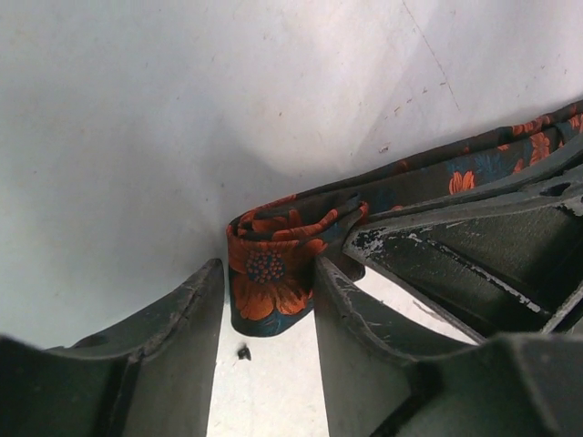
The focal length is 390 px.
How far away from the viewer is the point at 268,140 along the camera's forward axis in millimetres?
156

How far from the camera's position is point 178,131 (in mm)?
129

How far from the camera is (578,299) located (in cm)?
13.7

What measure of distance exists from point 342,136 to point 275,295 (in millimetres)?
84

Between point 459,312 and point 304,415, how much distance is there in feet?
0.360

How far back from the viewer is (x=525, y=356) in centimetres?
3.5

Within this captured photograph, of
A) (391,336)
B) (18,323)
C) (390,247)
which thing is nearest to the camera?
(391,336)

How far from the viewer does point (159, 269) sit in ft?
0.447

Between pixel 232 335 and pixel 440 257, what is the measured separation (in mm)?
92

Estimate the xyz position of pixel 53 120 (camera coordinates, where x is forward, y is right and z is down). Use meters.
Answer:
(0.103, -0.066, -0.027)

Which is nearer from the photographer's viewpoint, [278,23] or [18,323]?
[18,323]

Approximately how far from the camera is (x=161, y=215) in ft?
0.434

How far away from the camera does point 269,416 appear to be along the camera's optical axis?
19.7 centimetres

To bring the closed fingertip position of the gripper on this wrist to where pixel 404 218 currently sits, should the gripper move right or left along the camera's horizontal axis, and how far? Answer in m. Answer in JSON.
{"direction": "right", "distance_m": 0.058}

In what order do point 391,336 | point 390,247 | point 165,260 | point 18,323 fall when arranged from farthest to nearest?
point 390,247
point 165,260
point 18,323
point 391,336

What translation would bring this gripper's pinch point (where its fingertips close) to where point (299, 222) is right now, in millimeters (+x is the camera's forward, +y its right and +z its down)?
(7, 14, -16)

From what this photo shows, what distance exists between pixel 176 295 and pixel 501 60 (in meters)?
0.279

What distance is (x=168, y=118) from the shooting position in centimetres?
12.6

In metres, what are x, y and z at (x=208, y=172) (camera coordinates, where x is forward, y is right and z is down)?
(0.141, -0.030, -0.017)

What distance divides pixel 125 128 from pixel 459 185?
0.200m

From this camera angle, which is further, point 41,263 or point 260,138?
point 260,138

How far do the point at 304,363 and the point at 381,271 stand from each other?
7.3 cm

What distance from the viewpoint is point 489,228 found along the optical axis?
5.97 inches

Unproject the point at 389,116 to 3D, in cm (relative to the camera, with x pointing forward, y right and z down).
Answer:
(20.6, 5.0, -5.3)

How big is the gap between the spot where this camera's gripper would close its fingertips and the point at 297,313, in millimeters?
23

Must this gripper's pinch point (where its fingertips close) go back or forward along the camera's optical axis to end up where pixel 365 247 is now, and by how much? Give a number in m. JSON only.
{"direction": "forward", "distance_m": 0.019}
